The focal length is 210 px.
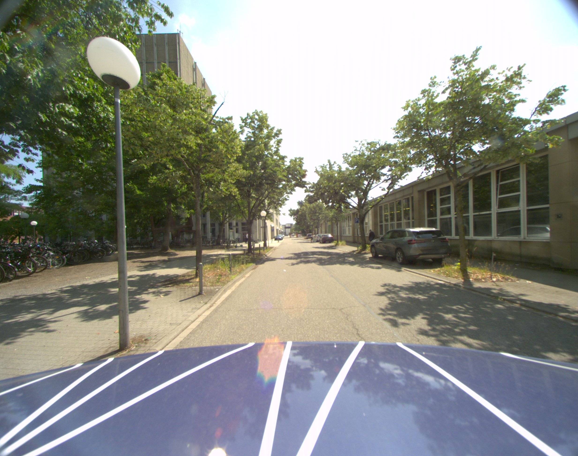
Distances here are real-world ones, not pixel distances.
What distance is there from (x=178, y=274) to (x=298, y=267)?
17.7 feet

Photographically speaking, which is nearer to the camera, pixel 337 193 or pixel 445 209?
pixel 445 209

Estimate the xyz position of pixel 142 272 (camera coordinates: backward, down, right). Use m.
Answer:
(-9.14, 1.93, -6.27)

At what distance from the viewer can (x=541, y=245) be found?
7524 millimetres

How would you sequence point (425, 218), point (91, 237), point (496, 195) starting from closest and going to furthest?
point (496, 195)
point (425, 218)
point (91, 237)

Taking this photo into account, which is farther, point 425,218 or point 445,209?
point 425,218

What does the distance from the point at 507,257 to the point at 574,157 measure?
4.02m

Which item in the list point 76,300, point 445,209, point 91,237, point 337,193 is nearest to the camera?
point 76,300

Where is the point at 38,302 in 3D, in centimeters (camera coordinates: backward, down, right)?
(-521, 183, -614)

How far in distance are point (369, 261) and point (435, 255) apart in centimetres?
380

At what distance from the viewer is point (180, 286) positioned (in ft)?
21.5

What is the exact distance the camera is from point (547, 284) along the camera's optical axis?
19.9ft

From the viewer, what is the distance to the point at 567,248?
6.55 meters

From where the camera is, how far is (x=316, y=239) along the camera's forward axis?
121ft

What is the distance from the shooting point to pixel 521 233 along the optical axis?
8208 millimetres

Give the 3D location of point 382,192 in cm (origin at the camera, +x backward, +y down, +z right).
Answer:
(-1407, -231, 614)

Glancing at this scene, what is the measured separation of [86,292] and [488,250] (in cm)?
1519

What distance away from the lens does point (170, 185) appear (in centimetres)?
823

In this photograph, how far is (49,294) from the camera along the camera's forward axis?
589 cm

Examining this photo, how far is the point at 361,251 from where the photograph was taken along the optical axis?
16.2m

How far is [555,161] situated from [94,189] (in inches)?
1583

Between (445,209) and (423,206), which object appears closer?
(445,209)

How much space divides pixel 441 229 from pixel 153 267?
53.5ft
